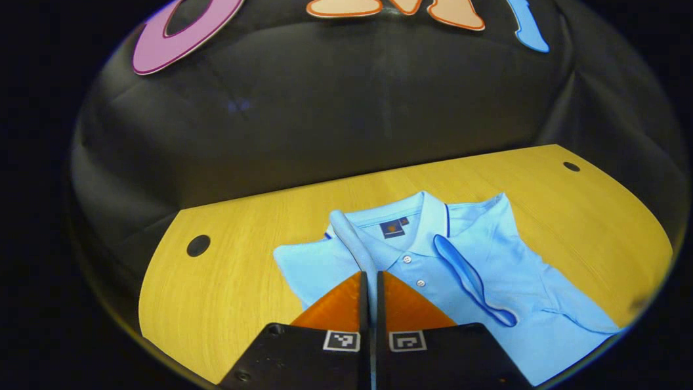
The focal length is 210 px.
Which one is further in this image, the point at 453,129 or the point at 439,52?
the point at 453,129

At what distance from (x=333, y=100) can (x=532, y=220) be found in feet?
1.184

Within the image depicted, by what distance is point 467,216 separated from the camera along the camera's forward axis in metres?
0.251

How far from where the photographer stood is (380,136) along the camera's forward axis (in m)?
0.345

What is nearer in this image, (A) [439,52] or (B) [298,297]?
(B) [298,297]

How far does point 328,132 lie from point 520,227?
33.2 cm

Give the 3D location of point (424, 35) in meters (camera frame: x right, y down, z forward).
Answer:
(0.113, -0.293, 0.227)

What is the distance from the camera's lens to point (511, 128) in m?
0.358

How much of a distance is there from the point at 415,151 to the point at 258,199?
12.54 inches

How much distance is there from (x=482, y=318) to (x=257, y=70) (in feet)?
1.438

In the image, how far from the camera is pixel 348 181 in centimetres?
38.8

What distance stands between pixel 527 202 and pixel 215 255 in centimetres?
49.7

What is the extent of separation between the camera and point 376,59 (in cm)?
25.4

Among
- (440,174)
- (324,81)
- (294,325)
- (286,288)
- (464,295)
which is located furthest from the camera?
(440,174)

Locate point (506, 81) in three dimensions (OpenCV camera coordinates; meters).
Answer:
(0.326, -0.277, 0.282)

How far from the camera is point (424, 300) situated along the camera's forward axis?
0.315ft

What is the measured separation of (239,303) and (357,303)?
0.176 metres

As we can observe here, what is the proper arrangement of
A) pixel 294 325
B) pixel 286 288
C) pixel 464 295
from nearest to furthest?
pixel 294 325 → pixel 464 295 → pixel 286 288

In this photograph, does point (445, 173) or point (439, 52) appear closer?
point (439, 52)

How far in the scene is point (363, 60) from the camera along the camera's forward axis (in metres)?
0.255

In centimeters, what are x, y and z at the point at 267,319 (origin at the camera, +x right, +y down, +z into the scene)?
(-8.7, 14.4, 17.0)

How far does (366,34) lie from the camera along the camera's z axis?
0.736 ft

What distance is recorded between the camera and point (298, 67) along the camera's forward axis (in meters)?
0.251
